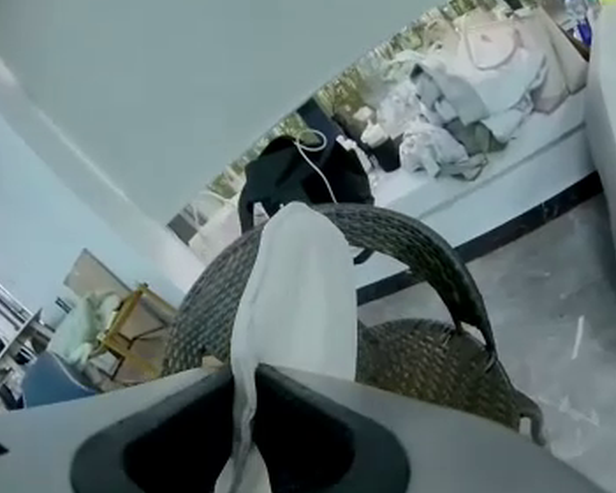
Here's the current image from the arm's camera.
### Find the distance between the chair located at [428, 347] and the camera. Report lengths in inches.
About 16.8 inches

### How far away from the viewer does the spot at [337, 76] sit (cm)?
About 76.3 centimetres

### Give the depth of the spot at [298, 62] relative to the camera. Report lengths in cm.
About 73.9 centimetres

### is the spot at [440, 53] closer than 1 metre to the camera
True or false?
True

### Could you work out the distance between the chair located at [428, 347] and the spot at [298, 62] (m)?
About 0.834 metres

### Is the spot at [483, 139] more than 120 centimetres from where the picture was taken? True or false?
False

